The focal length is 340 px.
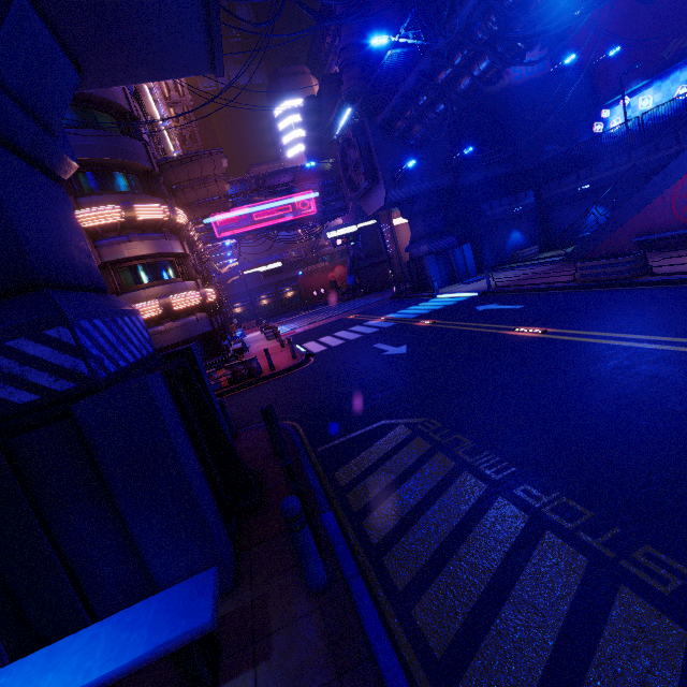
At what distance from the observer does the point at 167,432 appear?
370cm

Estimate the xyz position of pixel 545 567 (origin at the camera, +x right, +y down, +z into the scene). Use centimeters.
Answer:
(203, 225, 345)

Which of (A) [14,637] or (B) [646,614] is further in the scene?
(A) [14,637]

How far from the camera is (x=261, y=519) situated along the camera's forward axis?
5254 millimetres

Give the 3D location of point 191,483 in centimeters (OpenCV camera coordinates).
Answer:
(-170, 157, 385)

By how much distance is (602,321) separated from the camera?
9.72m

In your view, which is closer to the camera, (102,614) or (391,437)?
(102,614)

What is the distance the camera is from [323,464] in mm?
6668

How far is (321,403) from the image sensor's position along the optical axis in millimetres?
10078

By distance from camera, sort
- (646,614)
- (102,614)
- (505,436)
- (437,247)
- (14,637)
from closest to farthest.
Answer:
(646,614) < (14,637) < (102,614) < (505,436) < (437,247)

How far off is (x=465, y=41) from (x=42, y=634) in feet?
73.1

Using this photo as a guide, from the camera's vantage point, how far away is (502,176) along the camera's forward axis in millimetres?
29672

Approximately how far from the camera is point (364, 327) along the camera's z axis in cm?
2066

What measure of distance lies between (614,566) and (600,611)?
52 cm

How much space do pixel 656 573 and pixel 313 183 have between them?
44836mm

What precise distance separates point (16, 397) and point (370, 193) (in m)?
26.5

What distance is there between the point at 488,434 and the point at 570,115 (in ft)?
112

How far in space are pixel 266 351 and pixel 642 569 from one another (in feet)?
45.1

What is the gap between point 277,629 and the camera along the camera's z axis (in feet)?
11.3

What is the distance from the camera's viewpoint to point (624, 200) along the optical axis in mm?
22891

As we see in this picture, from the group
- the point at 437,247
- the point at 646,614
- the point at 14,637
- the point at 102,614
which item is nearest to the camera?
the point at 646,614

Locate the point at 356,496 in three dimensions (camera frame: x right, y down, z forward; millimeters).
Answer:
(211, 2411, 5414)

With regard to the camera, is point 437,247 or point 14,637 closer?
point 14,637
